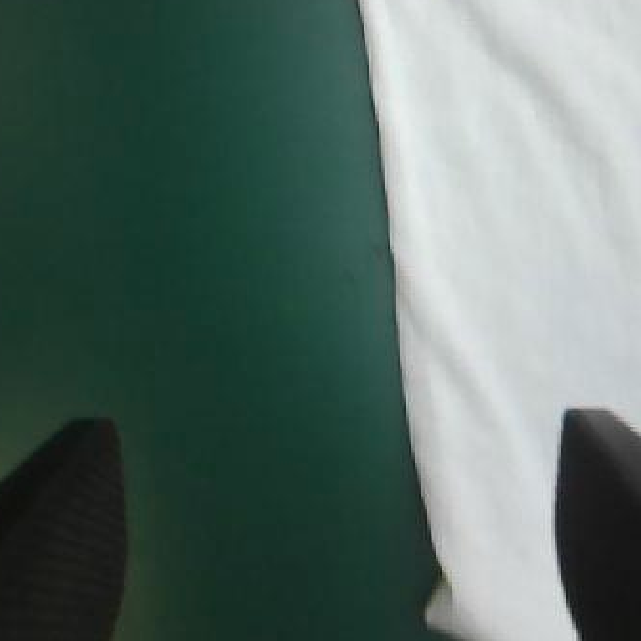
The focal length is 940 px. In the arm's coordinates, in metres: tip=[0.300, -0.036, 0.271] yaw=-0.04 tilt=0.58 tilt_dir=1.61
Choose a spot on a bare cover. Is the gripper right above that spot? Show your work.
Bare cover: at (12, 108)
Where the gripper would land: (373, 451)
Offset right in the picture ≈ -0.127 m
Offset up in the picture ≈ 0.126 m
Picture right, in the arm's axes = (cos(yaw), sin(yaw)) = (cos(-0.04), sin(-0.04)) = (0.999, -0.040)
Picture up, in the arm's axes = (-sin(yaw), cos(yaw)) = (0.040, 0.999)
Move = offset right × picture right + offset up × picture up = -0.127 × (0.999, -0.040) + 0.126 × (0.040, 0.999) = (-0.122, 0.131) m
New position = tip + move = (0.300, -0.036) + (-0.122, 0.131) = (0.178, 0.095) m
Distance to move = √((-0.122)² + 0.131²) = 0.179 m
Lined up (within 0.02 m)? 0.179 ≥ 0.02, so no
